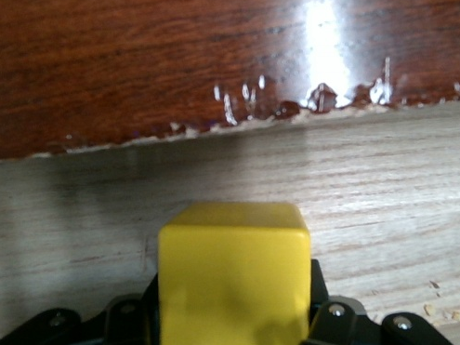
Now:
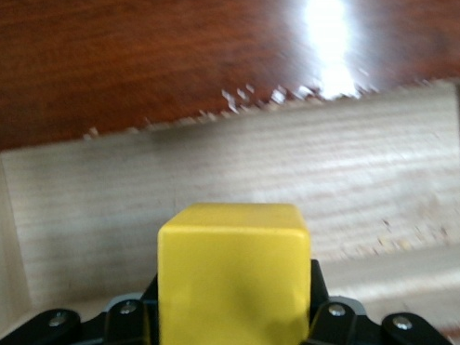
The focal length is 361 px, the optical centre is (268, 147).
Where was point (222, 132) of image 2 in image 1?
[214, 158]
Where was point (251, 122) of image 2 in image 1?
[253, 144]
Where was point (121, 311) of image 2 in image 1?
on the gripper
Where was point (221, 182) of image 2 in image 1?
hidden
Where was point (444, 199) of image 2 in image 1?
out of view
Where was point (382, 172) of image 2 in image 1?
[430, 215]
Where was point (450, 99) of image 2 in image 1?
out of view
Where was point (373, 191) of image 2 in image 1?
[417, 241]
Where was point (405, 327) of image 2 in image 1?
on the gripper
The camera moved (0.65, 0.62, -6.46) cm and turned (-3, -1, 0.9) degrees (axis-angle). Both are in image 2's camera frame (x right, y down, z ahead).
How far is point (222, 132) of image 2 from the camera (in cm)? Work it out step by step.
In image 1: (214, 158)
Lens distortion: small
Without the rotation = (214, 158) rotated by (3, 1, -0.9) degrees = (220, 140)
Parallax in y = 140 - 132 = 8 px, too small to triangulate
Depth by eye ≈ 23.1 cm
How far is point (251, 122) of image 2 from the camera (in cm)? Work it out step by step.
In image 1: (253, 144)
Lens distortion: small
Without the rotation = (253, 144) rotated by (3, 1, -0.9) degrees = (259, 125)
Parallax in x = 259 - 251 = 8 px, too small to triangulate
Depth by eye ≈ 23.1 cm
